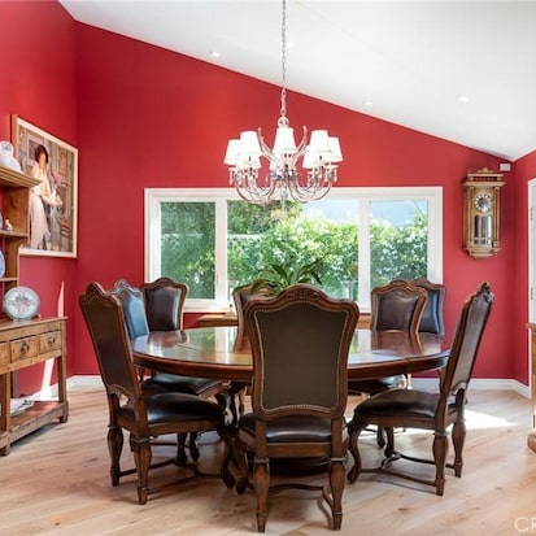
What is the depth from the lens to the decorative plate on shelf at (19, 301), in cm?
378.7
